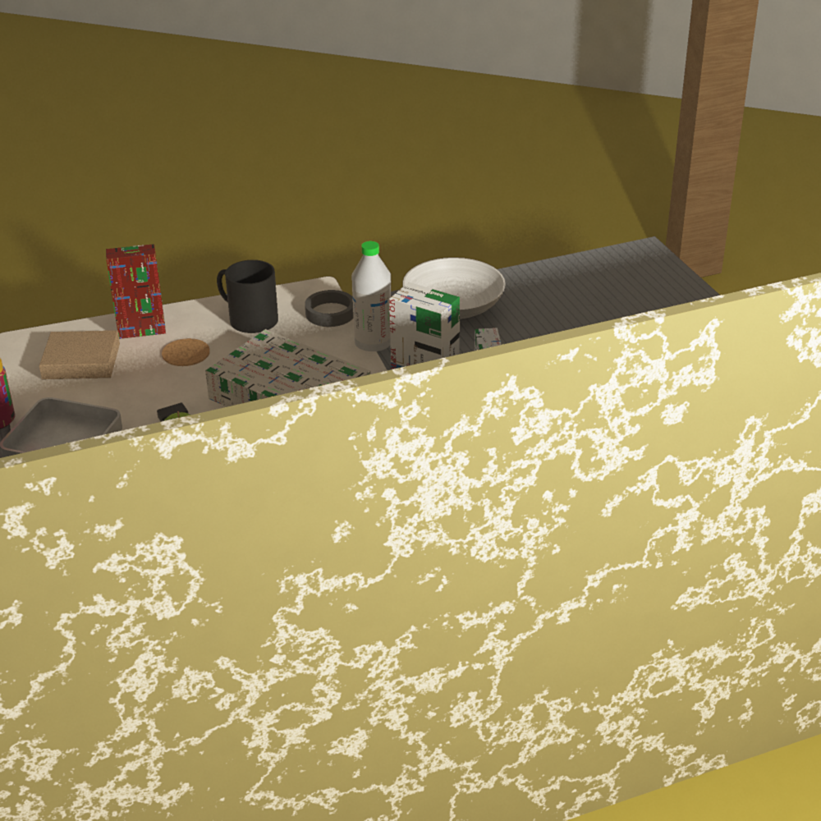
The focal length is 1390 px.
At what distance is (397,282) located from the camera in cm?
397.4

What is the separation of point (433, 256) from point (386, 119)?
0.993m

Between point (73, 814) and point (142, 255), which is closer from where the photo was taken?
point (73, 814)

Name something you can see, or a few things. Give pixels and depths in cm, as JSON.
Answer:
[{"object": "box", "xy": [135, 291], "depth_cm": 248.0}, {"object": "coaster", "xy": [185, 352], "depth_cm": 248.4}]

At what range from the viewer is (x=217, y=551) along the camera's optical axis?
71.47 inches

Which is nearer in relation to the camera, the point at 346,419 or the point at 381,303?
the point at 346,419

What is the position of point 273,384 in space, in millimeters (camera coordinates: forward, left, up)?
(2300, 226, 43)

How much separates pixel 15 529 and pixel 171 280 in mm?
2382

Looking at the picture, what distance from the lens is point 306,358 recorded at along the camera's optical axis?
2.363 metres

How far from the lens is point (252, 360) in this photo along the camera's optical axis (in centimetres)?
235.9

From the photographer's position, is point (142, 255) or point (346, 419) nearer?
point (346, 419)

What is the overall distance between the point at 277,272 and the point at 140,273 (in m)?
1.571

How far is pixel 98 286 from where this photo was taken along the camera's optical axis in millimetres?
3974

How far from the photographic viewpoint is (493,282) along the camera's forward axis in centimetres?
262.4

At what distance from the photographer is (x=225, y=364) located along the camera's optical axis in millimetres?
2350

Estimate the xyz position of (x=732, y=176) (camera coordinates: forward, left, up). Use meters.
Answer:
(3.810, -0.883, 0.640)

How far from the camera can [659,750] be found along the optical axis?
243.8cm

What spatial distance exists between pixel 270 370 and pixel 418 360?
0.252 m
